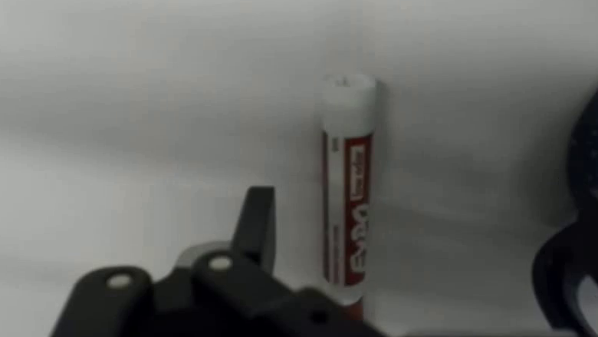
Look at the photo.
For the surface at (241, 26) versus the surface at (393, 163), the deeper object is the surface at (393, 163).
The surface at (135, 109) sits 19.0 centimeters from the camera.
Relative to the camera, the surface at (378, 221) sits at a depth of 22.1 centimeters.
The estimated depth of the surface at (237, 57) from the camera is 18.4 centimeters.
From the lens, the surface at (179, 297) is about 11.4 centimeters away.
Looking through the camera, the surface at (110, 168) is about 20.0 centimeters away.
